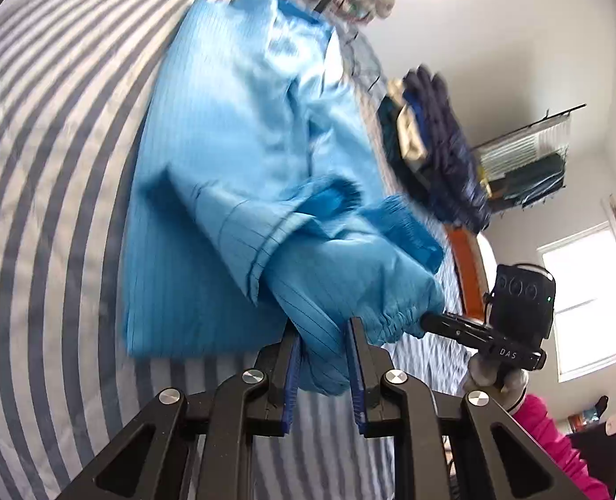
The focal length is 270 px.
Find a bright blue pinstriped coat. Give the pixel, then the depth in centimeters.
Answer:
(242, 153), 21.5 centimeters

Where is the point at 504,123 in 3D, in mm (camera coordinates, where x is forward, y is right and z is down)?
(1881, 1835, -1225)

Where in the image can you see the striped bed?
(43, 197)

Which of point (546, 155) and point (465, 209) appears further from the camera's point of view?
point (546, 155)

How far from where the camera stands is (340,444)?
20.4 centimetres

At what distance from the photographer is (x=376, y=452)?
235 mm

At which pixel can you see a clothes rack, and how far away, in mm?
(525, 162), 1815 mm

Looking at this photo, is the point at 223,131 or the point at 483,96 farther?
the point at 483,96

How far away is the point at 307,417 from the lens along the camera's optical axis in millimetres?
191

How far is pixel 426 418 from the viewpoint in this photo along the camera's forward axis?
0.06 meters

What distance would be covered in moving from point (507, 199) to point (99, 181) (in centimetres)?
302.8

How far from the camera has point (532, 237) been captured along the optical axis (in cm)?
264.4

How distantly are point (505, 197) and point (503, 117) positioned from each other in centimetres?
77.7

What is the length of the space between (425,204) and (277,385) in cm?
54.4

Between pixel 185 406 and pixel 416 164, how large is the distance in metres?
0.49

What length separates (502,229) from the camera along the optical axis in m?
2.89

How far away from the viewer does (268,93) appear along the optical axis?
0.25 metres

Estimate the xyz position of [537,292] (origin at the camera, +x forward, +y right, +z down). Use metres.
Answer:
(0.209, 0.240, 0.044)

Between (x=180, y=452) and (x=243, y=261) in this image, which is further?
(x=243, y=261)

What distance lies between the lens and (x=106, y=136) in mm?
134

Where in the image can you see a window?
(587, 303)
